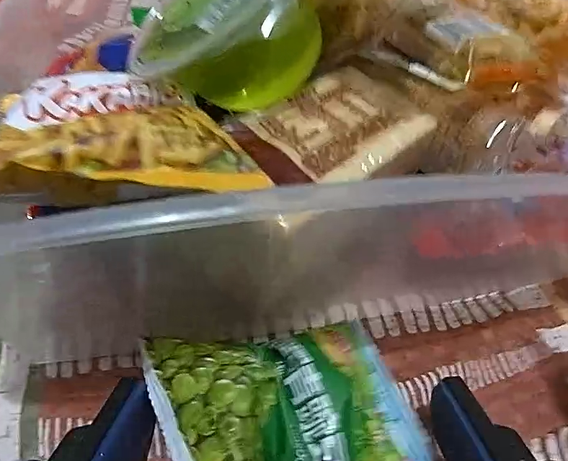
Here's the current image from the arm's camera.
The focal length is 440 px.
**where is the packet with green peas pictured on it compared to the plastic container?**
it's lying just outside the container, on the near side, between the gripper's fingers.

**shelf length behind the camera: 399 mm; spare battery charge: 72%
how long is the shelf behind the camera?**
399 mm

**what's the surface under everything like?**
it looks like a reddish-brown and white patterned cloth.

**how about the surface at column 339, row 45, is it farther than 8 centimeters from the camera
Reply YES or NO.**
YES

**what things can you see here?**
a clear plastic container of snack packets, a green jelly-like cup, a green pea packet, a patterned cloth and two dark gripper tips.

